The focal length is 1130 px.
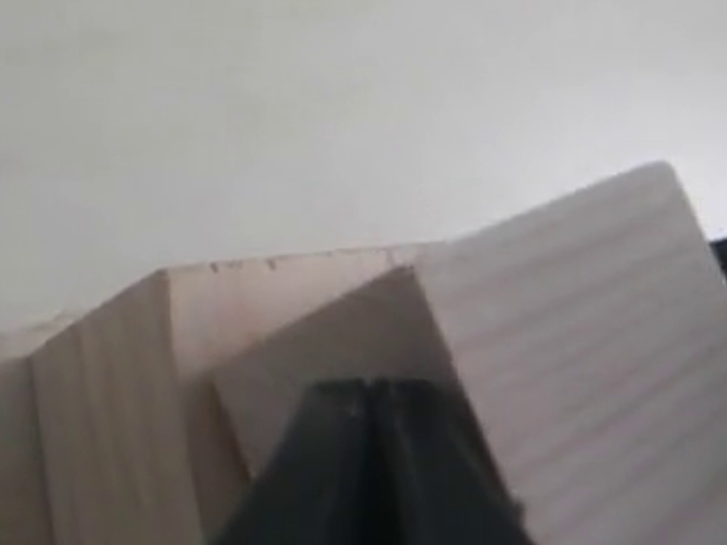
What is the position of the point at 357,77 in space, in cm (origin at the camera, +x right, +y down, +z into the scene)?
(-0.2, -6.5, 37.5)

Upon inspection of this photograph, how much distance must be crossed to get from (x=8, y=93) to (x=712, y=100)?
30.2 cm

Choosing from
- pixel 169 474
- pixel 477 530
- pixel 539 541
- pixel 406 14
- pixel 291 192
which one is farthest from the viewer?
pixel 406 14

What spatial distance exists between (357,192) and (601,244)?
226 mm

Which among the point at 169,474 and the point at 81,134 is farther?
the point at 81,134

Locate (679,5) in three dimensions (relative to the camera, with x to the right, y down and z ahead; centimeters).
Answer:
(13.8, -11.6, 48.6)

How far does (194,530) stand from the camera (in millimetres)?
156

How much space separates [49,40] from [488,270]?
0.225m

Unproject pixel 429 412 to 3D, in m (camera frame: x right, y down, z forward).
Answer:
(0.006, 0.013, 0.109)

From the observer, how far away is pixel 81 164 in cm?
31.2

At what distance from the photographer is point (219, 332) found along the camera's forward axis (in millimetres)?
162

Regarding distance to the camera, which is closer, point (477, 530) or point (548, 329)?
point (477, 530)

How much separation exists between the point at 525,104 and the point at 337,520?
342mm

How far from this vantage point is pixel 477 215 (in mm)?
387

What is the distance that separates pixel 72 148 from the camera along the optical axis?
0.311 metres

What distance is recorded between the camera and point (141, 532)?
0.170 meters

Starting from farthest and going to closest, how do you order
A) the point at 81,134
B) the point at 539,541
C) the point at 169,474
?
1. the point at 81,134
2. the point at 169,474
3. the point at 539,541

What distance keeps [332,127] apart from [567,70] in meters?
0.118

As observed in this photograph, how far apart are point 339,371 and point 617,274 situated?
1.41 inches

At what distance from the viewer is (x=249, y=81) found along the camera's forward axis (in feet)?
1.148

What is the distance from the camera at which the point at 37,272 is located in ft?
0.976

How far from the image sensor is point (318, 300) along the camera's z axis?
0.573 feet

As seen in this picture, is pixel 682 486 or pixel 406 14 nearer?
pixel 682 486
